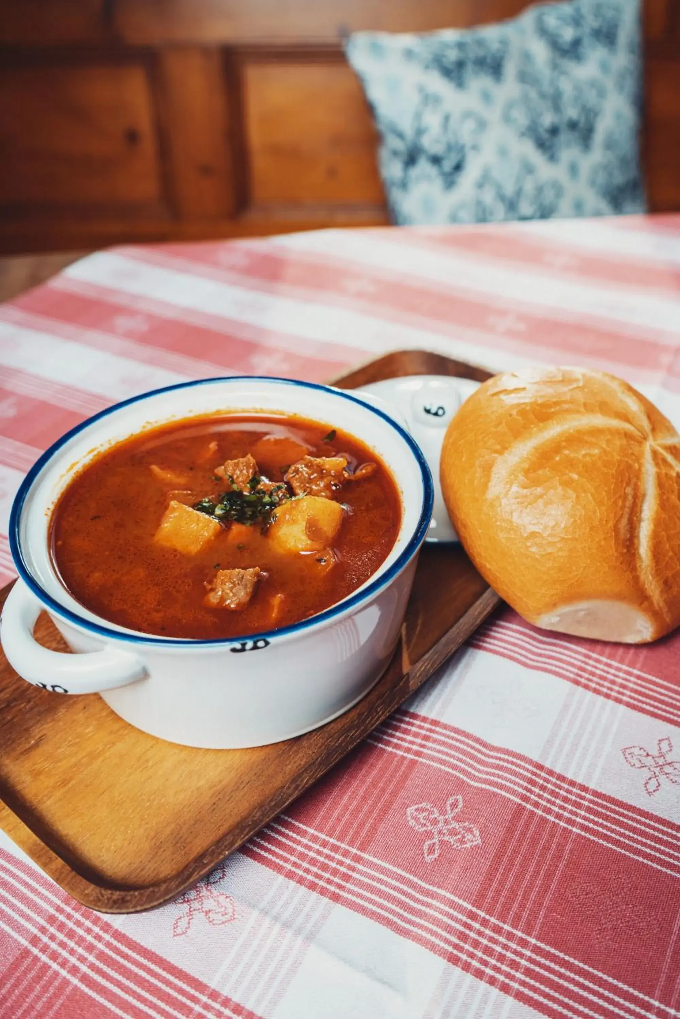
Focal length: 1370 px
Q: Longest side of the potato cube located at (x=306, y=525) — how long, in centimetres?
A: 2.6 cm
Q: Longest side of the chopped parsley garnish — how long, in centimetres?
A: 3.2 cm
Q: Longest side of the blue rim on bowl — how long, in centimetres?
A: 12.6 cm
Q: Longest side of the red broth — how long, in centimetres?
A: 11.8 cm
